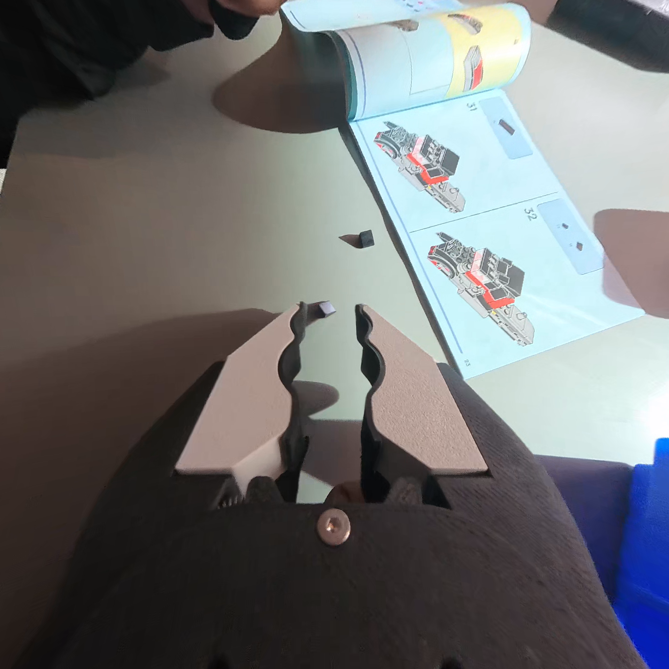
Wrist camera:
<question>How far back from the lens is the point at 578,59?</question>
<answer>about 23.5 cm</answer>
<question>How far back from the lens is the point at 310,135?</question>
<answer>about 20.0 cm</answer>
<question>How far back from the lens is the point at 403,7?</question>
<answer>about 23.9 cm</answer>
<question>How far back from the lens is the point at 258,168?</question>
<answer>about 19.0 cm</answer>
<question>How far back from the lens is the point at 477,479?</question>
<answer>about 6.3 cm</answer>
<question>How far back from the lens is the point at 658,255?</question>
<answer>about 18.7 cm</answer>
